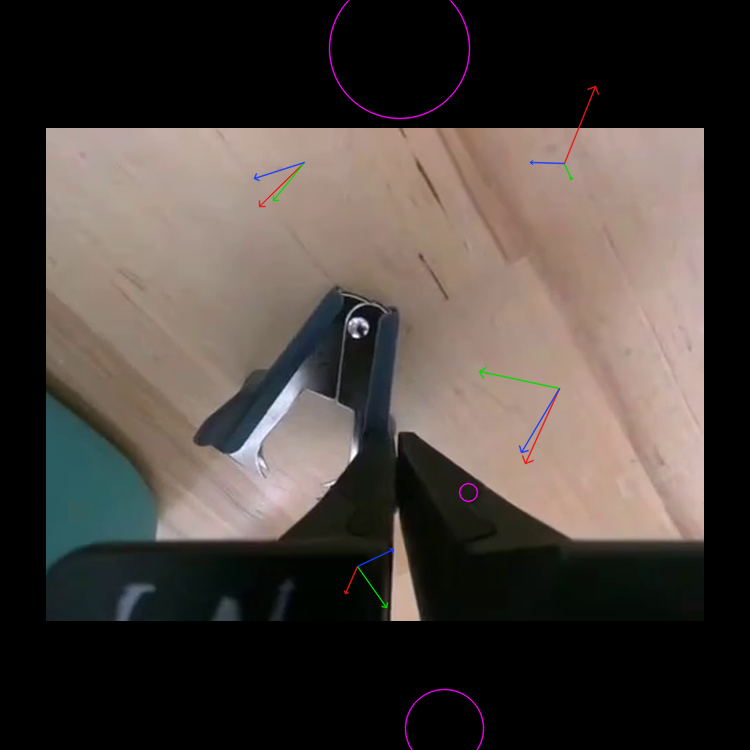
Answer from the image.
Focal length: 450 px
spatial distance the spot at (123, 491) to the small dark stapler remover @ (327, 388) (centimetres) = 8
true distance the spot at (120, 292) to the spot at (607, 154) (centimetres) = 12
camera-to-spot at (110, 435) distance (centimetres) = 15
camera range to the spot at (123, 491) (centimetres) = 14
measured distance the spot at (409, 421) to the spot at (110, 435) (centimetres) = 10
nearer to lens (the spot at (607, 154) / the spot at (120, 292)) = spot at (607, 154)
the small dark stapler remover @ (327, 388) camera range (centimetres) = 12
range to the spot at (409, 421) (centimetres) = 13
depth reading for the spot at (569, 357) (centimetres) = 12
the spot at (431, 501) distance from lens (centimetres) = 7
